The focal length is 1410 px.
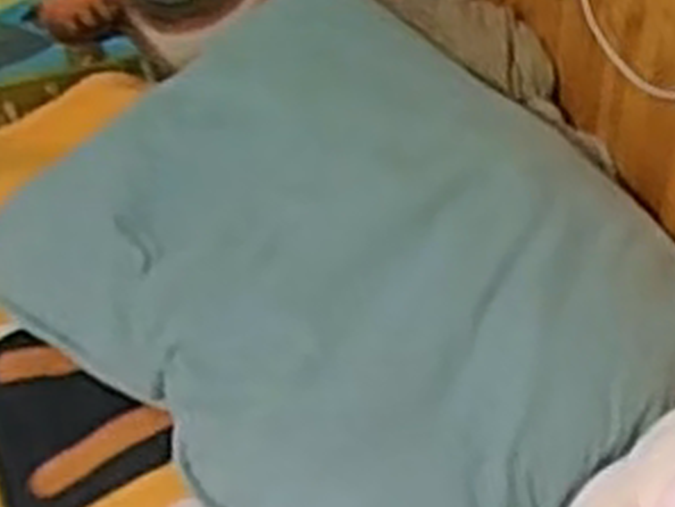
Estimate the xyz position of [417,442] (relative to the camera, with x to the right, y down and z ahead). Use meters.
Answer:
(0.053, 0.126, 0.942)

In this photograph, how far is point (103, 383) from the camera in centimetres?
110.2

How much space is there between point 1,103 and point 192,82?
27.4 centimetres

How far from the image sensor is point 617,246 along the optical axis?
3.236 ft

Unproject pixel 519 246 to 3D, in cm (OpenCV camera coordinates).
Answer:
(12.6, -0.5, 97.7)

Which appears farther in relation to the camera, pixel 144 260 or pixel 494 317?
pixel 144 260

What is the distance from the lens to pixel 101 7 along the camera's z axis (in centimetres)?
134.5

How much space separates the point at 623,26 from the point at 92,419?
0.50 m

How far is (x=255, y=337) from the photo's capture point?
102.7cm

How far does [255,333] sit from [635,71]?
0.34 m

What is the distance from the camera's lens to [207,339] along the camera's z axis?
1.04 metres

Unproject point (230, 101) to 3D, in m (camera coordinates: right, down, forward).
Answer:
(-0.082, -0.121, 1.154)

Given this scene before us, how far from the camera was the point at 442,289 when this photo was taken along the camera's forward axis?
986 millimetres

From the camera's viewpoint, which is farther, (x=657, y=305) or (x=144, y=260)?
(x=144, y=260)

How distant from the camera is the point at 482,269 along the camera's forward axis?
97.9 cm

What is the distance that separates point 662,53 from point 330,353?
0.33 meters

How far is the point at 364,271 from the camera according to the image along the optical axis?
3.375ft

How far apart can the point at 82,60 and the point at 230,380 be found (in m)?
0.47

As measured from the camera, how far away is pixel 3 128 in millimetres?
1354
